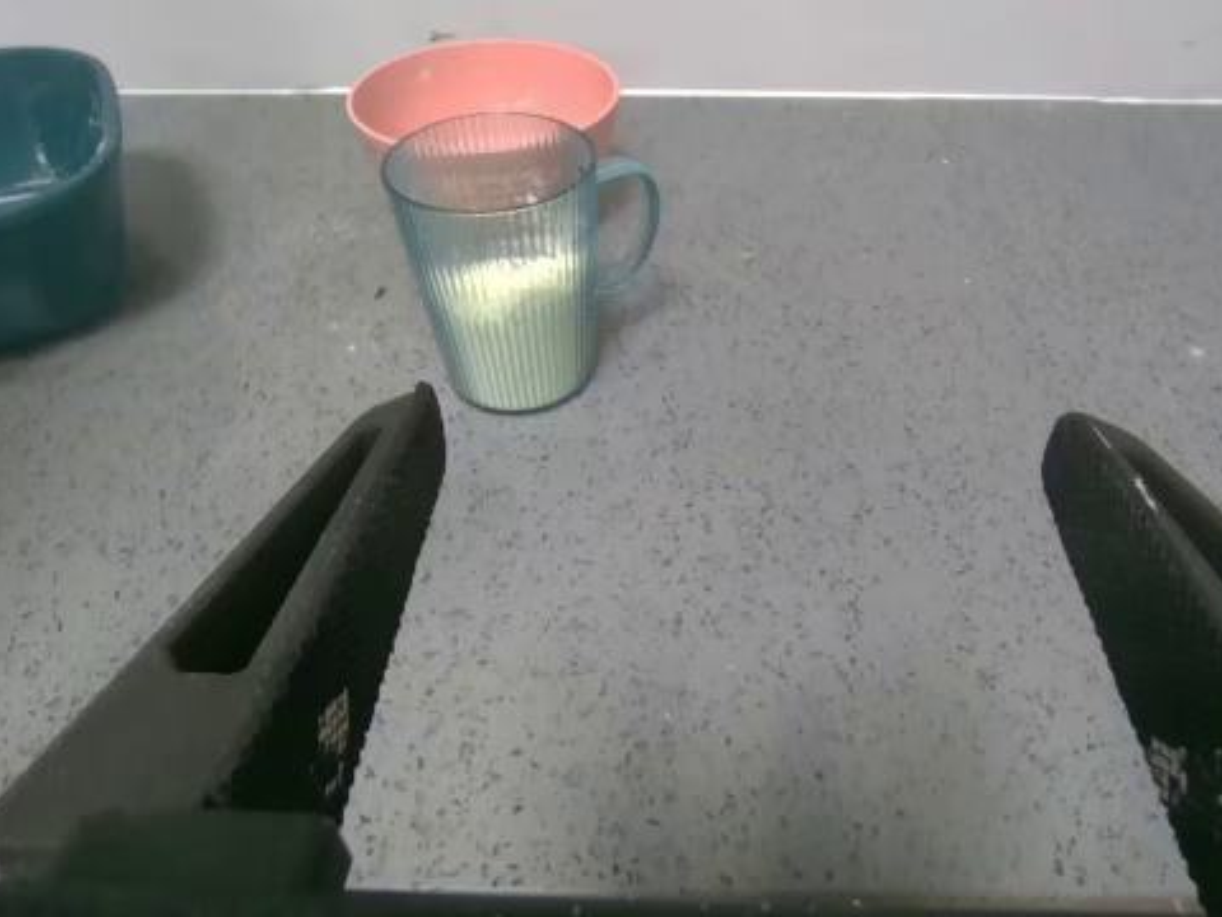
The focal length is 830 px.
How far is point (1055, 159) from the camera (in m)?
0.561
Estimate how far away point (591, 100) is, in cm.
47.9
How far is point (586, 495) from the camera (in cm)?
35.2
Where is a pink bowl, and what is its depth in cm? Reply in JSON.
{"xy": [462, 77], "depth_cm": 50.1}
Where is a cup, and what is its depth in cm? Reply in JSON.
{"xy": [495, 177], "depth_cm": 36.9}
